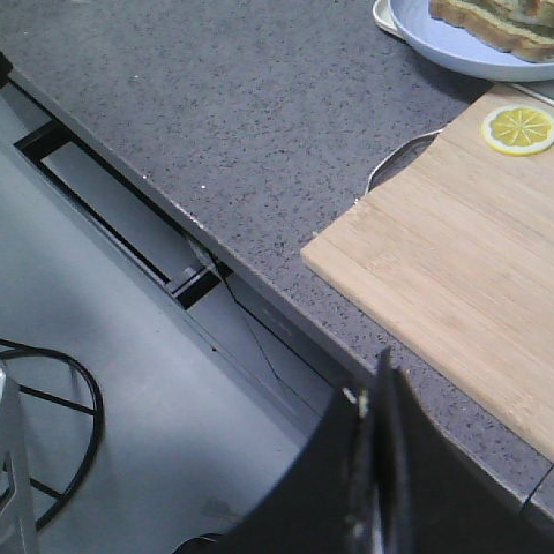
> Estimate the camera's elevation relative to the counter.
roughly 338 mm
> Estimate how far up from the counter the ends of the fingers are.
roughly 224 mm
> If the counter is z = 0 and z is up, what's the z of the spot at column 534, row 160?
roughly 16 mm
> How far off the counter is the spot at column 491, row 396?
roughly 16 mm
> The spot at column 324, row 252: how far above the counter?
roughly 15 mm
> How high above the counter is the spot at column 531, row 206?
roughly 16 mm
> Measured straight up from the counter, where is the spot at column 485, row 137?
roughly 19 mm
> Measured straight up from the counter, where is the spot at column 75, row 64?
roughly 0 mm
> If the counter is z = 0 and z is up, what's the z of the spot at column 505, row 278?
roughly 16 mm
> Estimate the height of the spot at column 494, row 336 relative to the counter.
roughly 16 mm
